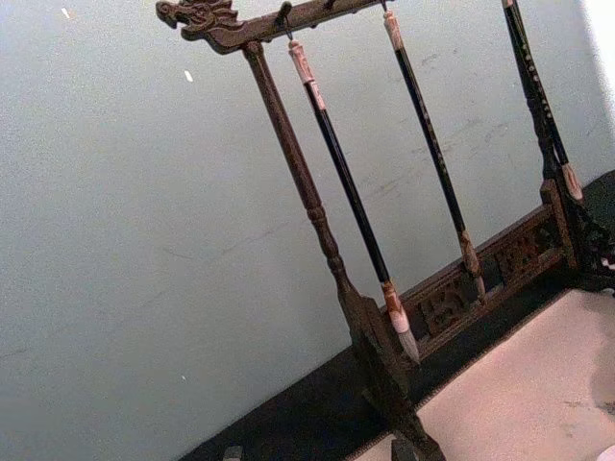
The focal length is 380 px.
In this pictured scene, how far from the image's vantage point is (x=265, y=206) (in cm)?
41.0

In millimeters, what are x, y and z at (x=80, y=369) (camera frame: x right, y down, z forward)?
(-229, 144, 375)

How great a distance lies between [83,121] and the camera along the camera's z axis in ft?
1.12

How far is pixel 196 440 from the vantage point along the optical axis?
1.389ft

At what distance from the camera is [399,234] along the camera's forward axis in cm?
47.0

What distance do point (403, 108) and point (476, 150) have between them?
4.80 inches

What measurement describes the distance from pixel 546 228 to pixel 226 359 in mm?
362

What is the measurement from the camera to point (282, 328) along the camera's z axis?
438 mm

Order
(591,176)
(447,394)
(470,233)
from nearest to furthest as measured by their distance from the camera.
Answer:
(447,394) < (470,233) < (591,176)

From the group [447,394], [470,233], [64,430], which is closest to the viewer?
[447,394]

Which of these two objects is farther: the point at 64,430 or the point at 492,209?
the point at 492,209

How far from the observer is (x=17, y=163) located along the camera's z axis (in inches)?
12.97

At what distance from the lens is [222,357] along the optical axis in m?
0.42

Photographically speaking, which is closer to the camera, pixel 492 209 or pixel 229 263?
pixel 229 263

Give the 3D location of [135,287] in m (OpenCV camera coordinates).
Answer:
(-0.174, 0.063, 0.379)

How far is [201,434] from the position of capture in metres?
0.42

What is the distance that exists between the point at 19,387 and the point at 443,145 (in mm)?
524

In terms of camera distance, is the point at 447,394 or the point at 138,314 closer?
the point at 447,394

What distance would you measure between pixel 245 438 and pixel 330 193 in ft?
0.91

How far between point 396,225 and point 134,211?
295 mm

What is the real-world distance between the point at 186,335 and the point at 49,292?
5.36 inches

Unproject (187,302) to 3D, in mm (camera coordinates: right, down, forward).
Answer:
(-128, 82, 398)

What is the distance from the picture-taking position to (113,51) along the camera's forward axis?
0.34m
